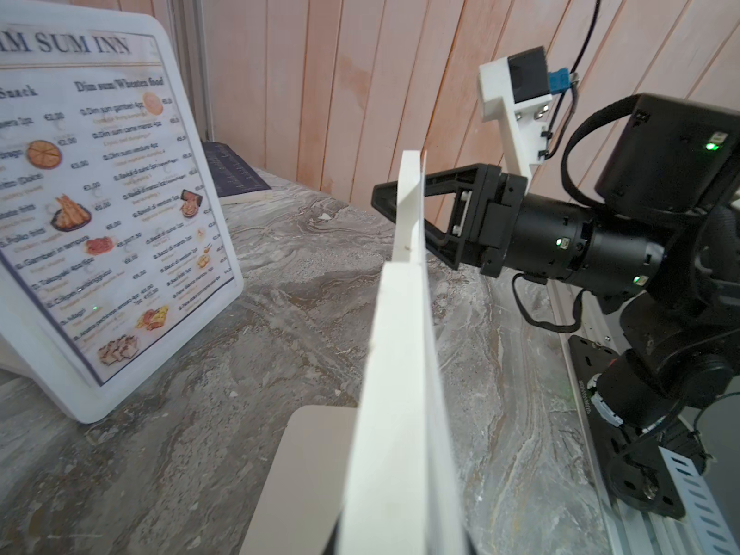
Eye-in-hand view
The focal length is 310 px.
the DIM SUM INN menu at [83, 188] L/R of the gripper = left
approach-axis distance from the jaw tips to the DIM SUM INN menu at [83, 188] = 13 centimeters
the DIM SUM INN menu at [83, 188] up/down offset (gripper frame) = 5 centimeters up
